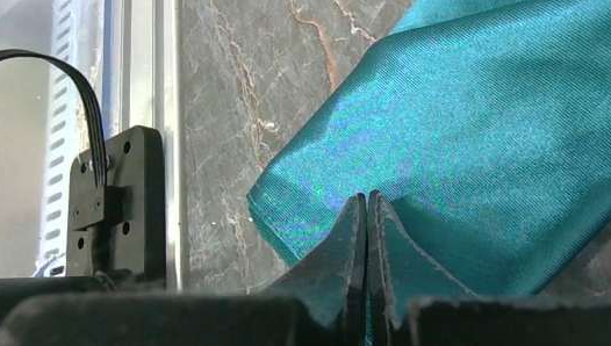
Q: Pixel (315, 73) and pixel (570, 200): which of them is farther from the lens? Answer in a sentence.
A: Of pixel (315, 73) and pixel (570, 200), the one farther from the camera is pixel (315, 73).
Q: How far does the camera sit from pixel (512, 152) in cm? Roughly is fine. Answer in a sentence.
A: The scene depth at pixel (512, 152) is 12 centimetres.
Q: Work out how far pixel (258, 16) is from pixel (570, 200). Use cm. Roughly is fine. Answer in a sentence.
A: Taking depth into account, pixel (258, 16) and pixel (570, 200) are 16 centimetres apart.
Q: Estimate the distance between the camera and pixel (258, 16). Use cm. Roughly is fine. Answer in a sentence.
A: Along the camera's viewing axis, pixel (258, 16) is 23 centimetres out.
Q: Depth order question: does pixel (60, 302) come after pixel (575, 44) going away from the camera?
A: no
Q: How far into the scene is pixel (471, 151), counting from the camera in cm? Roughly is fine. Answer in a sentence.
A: Along the camera's viewing axis, pixel (471, 151) is 13 centimetres out.
